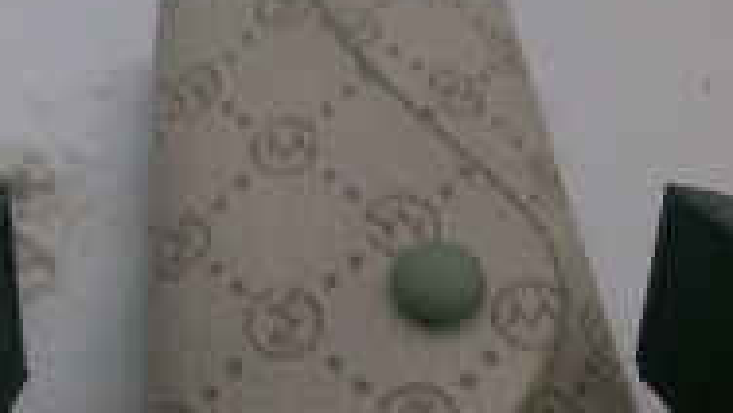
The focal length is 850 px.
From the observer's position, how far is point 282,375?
0.09m

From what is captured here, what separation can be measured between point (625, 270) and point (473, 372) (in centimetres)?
6.0

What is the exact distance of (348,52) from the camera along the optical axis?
113 mm

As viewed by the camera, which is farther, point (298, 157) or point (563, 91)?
point (563, 91)

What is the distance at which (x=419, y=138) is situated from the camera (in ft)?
0.35

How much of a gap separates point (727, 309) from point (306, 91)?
0.180 feet

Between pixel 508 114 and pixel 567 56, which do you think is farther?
pixel 567 56

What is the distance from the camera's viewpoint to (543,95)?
0.533 feet

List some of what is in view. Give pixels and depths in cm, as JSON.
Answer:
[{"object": "single round snap", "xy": [438, 286], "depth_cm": 9.4}, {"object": "pouch", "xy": [384, 379], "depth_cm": 9.0}]

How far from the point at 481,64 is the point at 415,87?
0.59 inches

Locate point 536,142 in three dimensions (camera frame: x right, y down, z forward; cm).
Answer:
(2.4, -0.9, 12.6)

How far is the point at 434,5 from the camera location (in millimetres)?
133

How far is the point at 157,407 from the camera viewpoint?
0.09m

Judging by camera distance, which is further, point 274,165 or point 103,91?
point 103,91

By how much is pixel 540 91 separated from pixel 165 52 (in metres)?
0.07

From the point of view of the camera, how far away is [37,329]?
11.8cm

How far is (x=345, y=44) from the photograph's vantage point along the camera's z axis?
11.4 centimetres

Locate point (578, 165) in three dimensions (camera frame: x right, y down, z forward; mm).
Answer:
(36, -7, 154)
